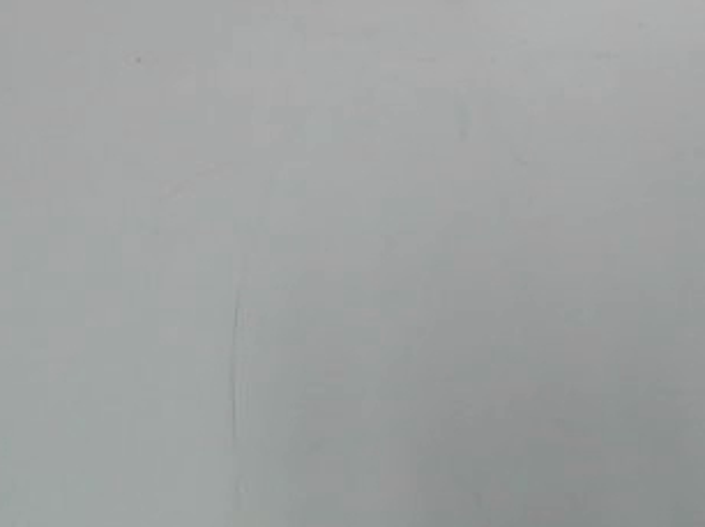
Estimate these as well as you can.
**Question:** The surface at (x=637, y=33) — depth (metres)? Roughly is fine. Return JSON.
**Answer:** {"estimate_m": 0.50}

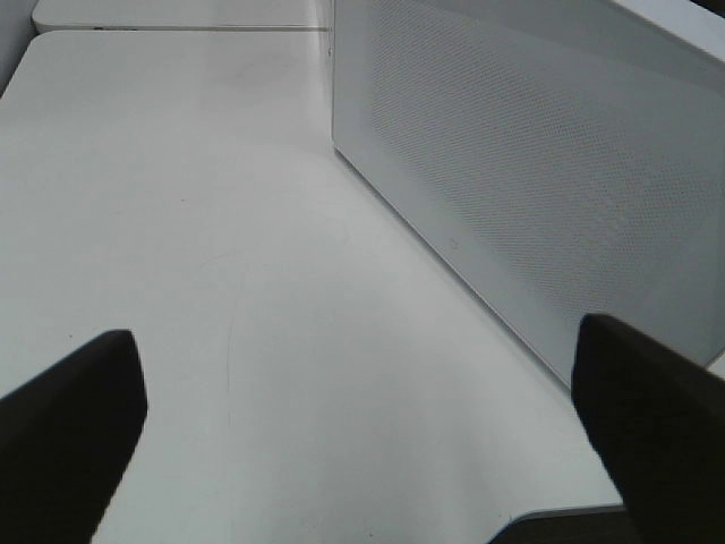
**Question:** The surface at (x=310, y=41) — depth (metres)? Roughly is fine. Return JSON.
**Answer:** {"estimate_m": 0.68}

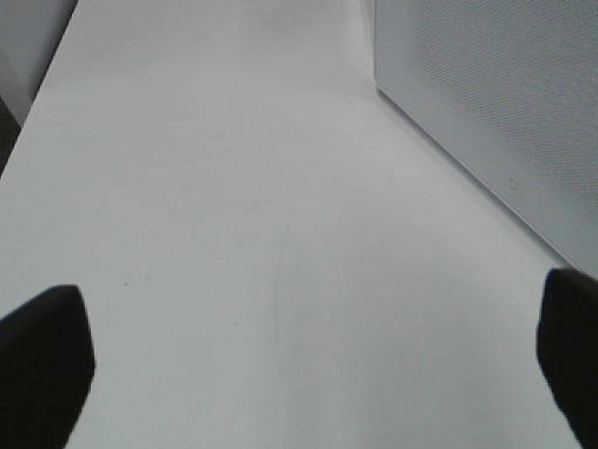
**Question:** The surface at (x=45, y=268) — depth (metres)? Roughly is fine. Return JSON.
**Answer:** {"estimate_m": 0.46}

